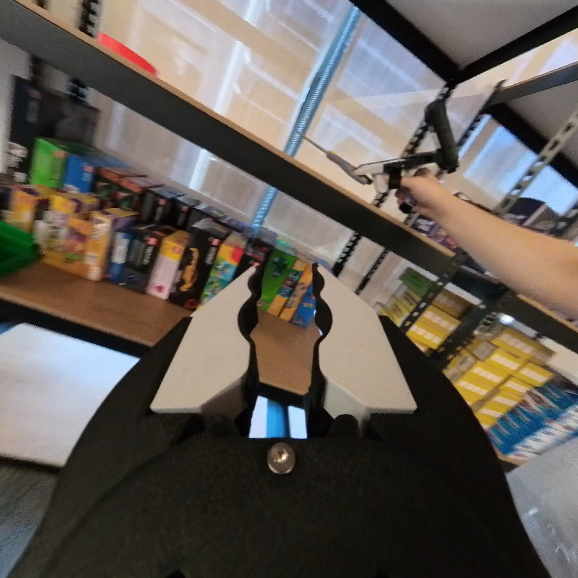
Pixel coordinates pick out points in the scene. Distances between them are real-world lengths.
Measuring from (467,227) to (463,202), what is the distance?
0.052 m

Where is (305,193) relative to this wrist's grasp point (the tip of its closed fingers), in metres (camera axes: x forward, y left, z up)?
(0.327, -0.034, 0.174)

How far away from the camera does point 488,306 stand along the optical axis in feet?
2.047

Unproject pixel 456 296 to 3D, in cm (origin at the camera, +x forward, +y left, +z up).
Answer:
(90.5, -62.6, -2.9)

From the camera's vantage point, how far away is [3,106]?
0.856 meters

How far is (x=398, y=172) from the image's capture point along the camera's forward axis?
479mm

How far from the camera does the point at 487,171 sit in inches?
41.56

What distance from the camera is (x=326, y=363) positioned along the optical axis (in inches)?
2.98

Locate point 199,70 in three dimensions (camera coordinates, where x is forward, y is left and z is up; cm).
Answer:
(85.8, 31.8, 77.4)

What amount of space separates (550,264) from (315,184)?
0.407 m

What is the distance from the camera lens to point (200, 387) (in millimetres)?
68

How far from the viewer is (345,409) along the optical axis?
68 mm

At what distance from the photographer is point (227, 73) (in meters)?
0.866

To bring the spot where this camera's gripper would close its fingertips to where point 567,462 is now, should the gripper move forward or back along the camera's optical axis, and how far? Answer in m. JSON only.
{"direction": "forward", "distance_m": 0.249}

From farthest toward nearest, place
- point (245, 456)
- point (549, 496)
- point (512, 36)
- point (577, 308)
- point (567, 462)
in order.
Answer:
point (512, 36) → point (549, 496) → point (567, 462) → point (577, 308) → point (245, 456)

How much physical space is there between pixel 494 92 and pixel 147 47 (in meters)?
1.252

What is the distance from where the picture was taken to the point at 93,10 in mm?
772

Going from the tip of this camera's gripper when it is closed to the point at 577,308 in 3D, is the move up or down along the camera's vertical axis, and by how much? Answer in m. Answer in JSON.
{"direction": "down", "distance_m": 0.045}

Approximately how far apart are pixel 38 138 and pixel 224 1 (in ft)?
2.363

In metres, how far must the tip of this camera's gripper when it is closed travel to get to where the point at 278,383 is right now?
0.610

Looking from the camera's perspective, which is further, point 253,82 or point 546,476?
point 253,82

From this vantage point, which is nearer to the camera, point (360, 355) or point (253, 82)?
point (360, 355)

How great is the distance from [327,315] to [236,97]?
3.595 ft

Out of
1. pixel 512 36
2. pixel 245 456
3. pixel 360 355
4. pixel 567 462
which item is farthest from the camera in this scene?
pixel 512 36

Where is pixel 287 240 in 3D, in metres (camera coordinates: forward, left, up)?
(1.132, 0.006, 0.227)

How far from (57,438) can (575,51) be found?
7.292 ft

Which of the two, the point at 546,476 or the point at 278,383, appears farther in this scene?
the point at 278,383
